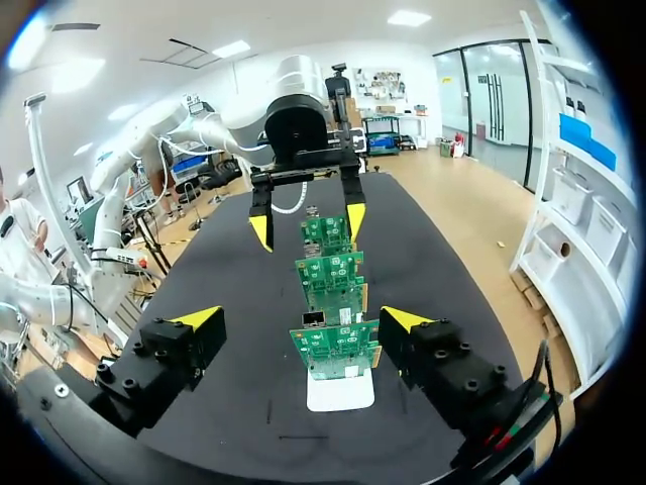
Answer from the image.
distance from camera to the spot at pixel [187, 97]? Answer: That's 3.12 meters.
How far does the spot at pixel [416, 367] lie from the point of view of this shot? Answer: Roughly 0.06 meters.
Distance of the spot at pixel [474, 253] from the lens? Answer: The depth is 1.23 meters.
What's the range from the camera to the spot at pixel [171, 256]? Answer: It's roughly 2.07 meters from the lens.
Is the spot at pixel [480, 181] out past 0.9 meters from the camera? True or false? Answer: true
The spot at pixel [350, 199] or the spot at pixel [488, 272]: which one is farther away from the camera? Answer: That would be the spot at pixel [488, 272].
